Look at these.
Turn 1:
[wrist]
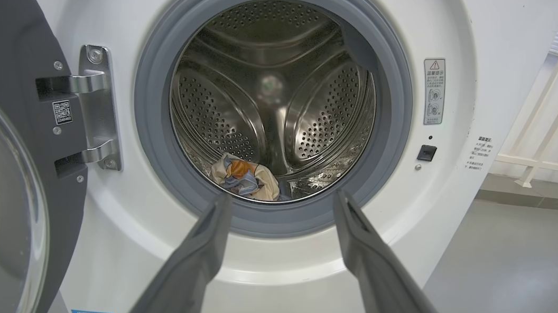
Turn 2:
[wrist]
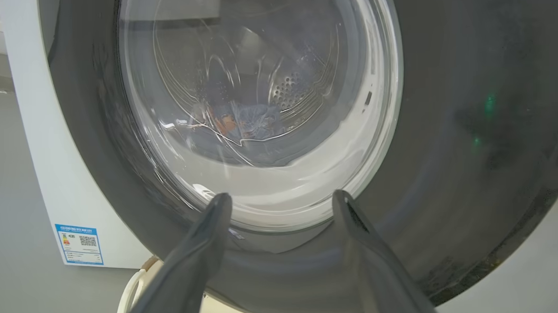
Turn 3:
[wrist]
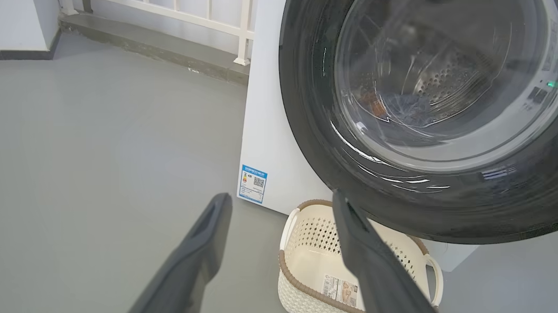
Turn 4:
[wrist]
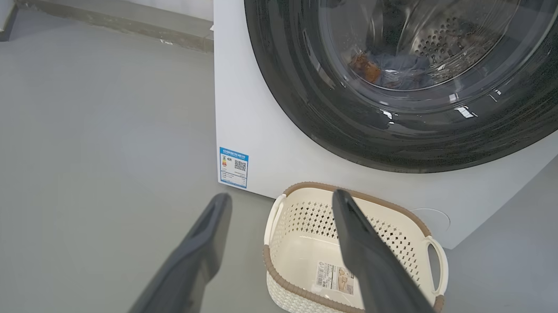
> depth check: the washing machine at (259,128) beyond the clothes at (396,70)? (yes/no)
Yes.
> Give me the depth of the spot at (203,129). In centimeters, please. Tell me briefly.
It's about 69 cm away.
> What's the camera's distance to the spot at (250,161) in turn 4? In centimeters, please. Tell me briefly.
Somewhere near 51 cm.
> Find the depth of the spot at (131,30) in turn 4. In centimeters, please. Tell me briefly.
I'd estimate 97 cm.
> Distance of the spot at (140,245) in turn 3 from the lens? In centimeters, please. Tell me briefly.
It's roughly 52 cm from the lens.
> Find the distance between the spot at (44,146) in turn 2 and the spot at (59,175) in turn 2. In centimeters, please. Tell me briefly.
Close to 5 cm.
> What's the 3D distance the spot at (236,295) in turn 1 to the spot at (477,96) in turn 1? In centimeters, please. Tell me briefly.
Roughly 39 cm.
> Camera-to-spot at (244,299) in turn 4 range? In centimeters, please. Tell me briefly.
Roughly 44 cm from the viewpoint.
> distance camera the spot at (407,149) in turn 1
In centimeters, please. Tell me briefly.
30 cm.
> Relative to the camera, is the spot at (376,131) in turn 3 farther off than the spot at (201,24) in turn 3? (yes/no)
No.
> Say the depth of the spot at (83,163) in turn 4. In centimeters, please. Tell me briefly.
About 56 cm from the camera.
